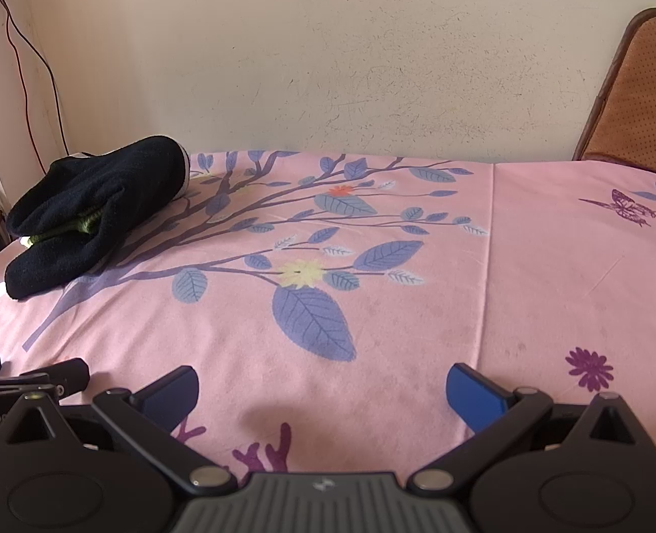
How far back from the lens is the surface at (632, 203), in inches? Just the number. 9.8
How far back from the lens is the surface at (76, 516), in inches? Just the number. 1.5
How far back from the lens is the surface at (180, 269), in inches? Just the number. 10.4
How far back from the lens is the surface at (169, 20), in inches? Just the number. 15.4
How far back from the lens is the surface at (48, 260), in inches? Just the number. 10.8
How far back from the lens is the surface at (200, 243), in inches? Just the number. 11.7
